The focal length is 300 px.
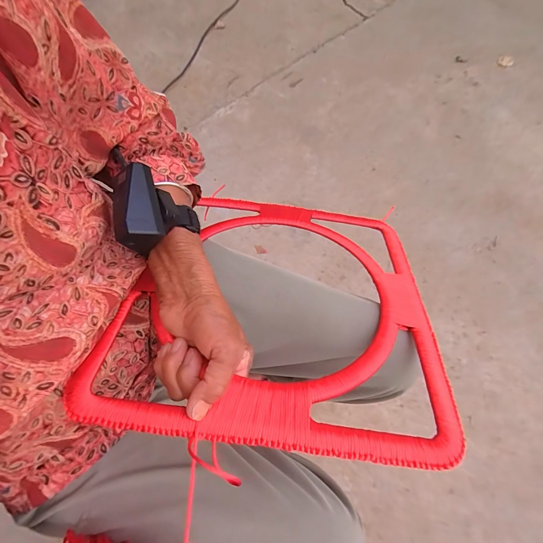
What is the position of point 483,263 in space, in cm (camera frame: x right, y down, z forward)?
(57.6, -2.2, 81.2)

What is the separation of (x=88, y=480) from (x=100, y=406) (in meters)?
0.096

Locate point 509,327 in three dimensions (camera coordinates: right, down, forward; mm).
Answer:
(605, 141, 757)

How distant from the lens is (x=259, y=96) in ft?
3.657

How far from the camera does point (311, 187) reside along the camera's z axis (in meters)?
0.941

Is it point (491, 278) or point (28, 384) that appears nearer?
point (28, 384)

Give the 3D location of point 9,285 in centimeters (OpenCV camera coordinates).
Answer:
(-16.3, 0.8, 18.5)

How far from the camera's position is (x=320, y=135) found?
1.019 meters

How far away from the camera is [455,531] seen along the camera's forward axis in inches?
24.06

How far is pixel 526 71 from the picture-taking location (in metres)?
1.089

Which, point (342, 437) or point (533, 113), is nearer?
point (342, 437)

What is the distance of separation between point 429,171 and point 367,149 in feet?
0.665

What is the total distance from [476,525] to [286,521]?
24.11 inches

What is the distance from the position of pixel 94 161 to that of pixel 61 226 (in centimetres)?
9.4

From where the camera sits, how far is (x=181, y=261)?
26.8cm

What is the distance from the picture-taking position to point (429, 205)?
0.876 meters

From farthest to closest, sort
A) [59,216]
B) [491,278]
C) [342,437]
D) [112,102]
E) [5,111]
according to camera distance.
[491,278]
[112,102]
[342,437]
[59,216]
[5,111]

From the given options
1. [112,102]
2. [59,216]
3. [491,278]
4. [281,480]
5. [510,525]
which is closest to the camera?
[59,216]

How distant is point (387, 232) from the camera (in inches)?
17.03

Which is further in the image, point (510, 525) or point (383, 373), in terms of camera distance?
point (510, 525)

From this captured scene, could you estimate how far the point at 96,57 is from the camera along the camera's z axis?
24.8cm

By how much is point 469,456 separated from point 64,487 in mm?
762

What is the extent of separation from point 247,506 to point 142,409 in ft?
0.438
